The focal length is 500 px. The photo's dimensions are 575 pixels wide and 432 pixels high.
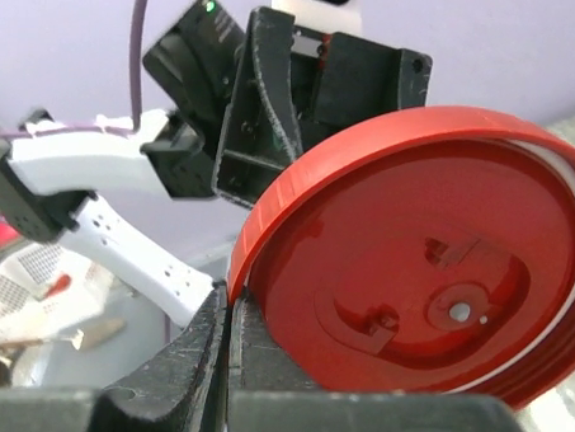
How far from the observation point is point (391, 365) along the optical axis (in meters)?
0.172

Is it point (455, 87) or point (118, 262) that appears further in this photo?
point (455, 87)

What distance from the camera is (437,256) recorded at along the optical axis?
15.3 centimetres

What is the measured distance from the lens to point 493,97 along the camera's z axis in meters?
0.819

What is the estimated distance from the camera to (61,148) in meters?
0.458

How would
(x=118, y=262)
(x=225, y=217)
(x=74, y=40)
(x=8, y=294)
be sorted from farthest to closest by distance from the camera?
(x=8, y=294)
(x=225, y=217)
(x=74, y=40)
(x=118, y=262)

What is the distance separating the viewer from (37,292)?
3.851 ft

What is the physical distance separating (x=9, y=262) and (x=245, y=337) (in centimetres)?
122.9

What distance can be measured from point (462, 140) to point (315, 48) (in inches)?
6.69

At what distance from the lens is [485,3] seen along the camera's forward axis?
733mm

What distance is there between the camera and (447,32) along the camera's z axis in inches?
29.69

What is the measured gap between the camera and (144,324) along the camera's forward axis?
909mm

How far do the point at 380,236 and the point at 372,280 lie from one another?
16 mm

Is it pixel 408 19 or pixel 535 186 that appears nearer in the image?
pixel 535 186

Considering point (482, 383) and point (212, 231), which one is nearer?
point (482, 383)

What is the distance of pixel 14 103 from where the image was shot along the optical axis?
0.759 metres

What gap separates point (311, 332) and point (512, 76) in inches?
30.14

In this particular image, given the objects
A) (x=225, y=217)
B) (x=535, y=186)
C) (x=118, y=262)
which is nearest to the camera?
(x=535, y=186)

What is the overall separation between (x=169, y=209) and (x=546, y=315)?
2.681 ft

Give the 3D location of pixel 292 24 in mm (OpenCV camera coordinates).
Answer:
(2, -97, 259)

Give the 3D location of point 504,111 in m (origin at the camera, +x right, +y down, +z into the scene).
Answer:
(0.347, -0.167, 0.834)

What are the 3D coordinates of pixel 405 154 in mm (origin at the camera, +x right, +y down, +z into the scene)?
(30, -16, 132)

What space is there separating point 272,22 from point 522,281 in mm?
171
